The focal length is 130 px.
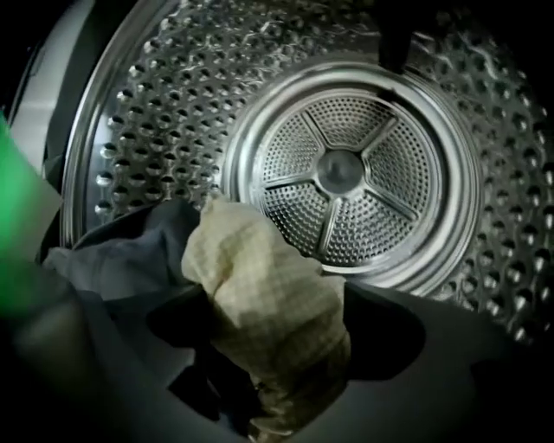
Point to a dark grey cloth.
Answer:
(130, 259)

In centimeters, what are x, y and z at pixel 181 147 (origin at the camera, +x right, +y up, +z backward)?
(-20.0, 14.9, -21.7)

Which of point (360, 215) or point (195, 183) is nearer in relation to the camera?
point (360, 215)

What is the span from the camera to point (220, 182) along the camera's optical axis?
1.067ft

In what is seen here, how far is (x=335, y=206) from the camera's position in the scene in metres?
0.25

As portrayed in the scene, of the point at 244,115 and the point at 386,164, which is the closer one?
the point at 386,164

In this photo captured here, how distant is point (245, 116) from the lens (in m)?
0.28

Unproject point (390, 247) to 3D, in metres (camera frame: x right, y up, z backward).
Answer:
(0.218, -0.057, -0.199)

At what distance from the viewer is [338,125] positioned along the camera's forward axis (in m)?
0.23

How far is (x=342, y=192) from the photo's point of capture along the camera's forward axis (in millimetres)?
236

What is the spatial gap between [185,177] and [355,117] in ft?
1.27

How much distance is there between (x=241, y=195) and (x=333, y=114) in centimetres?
29.5

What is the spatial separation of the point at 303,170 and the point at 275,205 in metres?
0.10

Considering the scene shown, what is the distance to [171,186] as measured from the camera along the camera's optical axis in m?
0.23

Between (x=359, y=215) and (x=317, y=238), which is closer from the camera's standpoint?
(x=359, y=215)

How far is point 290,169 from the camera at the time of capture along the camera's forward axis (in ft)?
0.95

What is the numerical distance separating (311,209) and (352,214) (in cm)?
8.5

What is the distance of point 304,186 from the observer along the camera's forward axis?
0.908 ft
